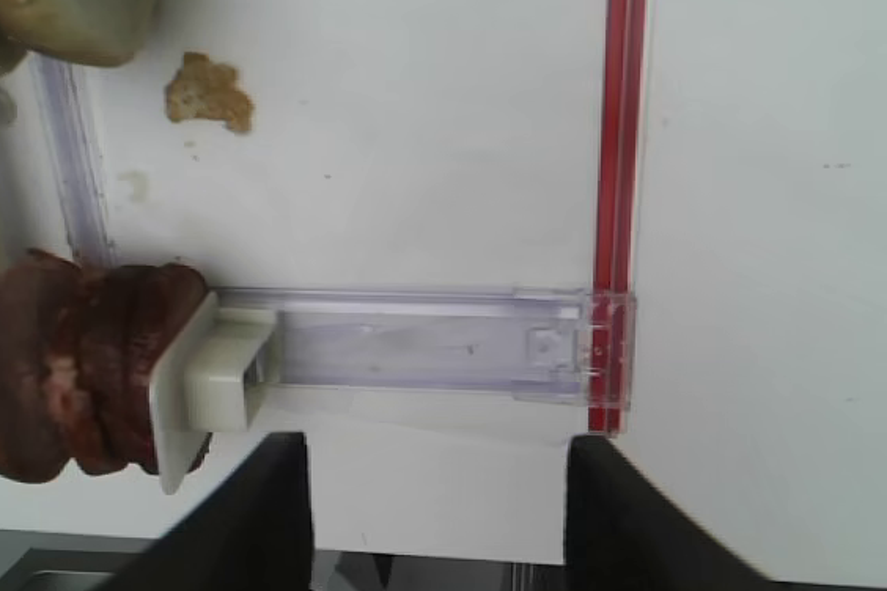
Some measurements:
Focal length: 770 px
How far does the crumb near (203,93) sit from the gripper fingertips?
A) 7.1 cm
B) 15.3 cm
B
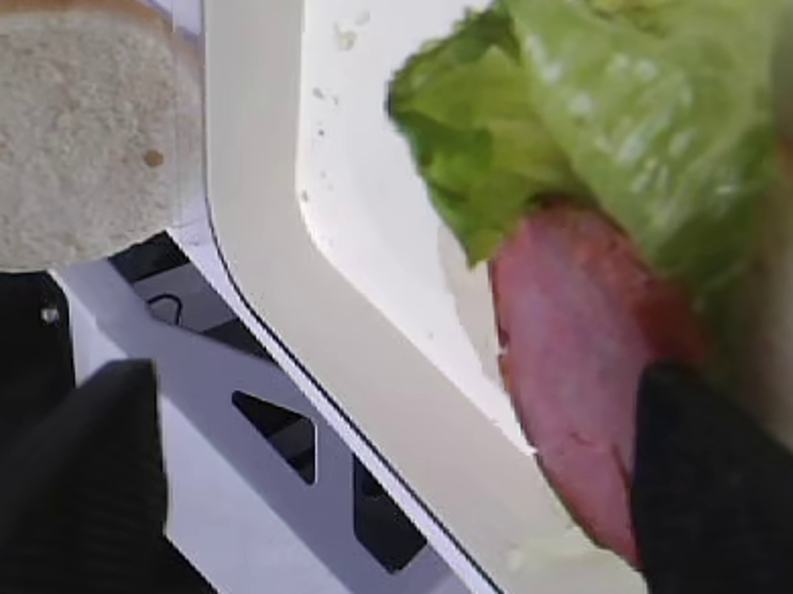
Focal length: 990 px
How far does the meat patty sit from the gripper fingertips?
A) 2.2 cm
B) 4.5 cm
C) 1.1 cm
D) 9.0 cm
B
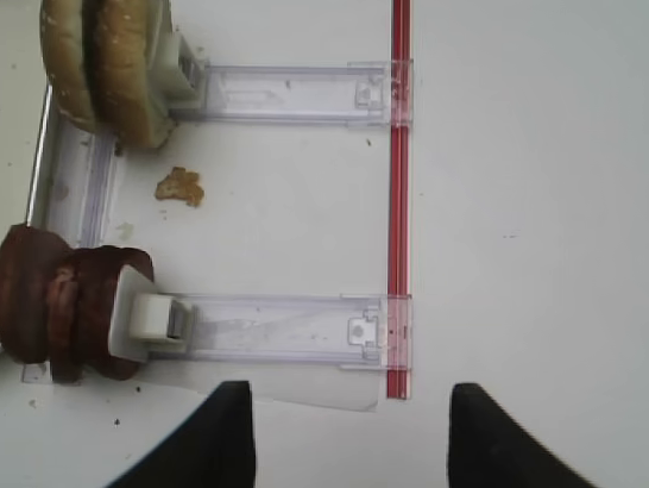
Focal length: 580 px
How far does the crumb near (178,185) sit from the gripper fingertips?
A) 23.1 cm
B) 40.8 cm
A
